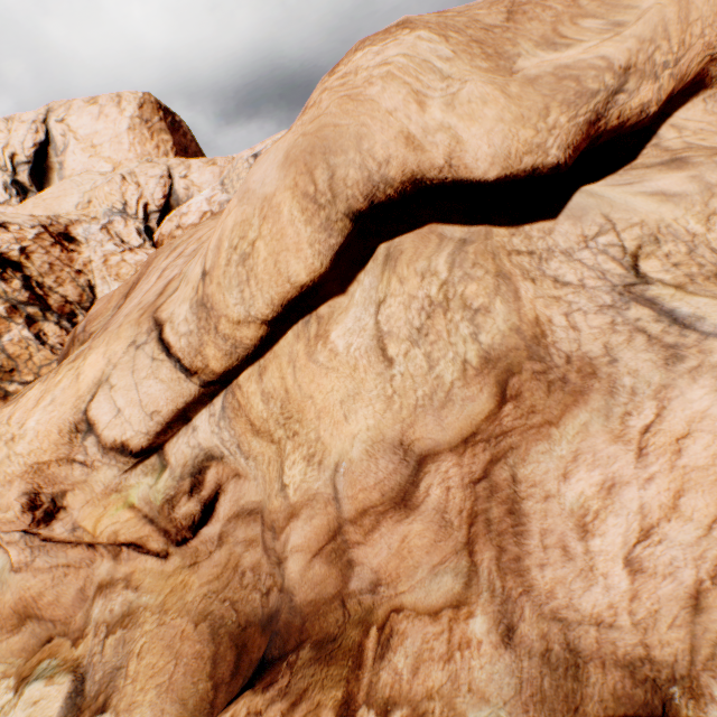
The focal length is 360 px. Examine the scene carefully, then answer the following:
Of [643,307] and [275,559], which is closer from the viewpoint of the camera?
[643,307]

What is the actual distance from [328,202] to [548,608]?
7144mm

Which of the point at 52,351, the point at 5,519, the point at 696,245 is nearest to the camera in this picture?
the point at 696,245

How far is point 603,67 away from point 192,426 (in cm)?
959

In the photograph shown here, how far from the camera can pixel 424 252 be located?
6.39 meters

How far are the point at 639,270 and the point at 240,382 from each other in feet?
24.2

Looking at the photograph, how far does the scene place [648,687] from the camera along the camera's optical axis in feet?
15.5

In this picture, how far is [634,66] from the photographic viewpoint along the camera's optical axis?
551 cm

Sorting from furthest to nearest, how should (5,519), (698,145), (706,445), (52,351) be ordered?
(52,351), (5,519), (698,145), (706,445)

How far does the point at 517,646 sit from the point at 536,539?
1.53 meters

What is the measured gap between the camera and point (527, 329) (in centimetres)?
591

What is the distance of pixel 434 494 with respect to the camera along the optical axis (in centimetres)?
612

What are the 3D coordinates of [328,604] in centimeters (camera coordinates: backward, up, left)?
(-656, -450, 54)

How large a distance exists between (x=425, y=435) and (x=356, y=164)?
15.1 feet

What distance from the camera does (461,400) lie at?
20.3ft

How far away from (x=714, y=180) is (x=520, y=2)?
4.61 m

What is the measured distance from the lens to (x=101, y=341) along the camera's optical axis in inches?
298

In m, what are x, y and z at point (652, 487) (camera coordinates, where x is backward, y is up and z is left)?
(-4.70, -1.70, -3.86)

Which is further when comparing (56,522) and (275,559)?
(56,522)

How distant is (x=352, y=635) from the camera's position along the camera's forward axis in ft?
19.8

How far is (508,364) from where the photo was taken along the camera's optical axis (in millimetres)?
5984

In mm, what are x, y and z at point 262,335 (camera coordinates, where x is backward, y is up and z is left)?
(-6516, 417, 1741)

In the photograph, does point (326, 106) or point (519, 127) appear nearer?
point (519, 127)
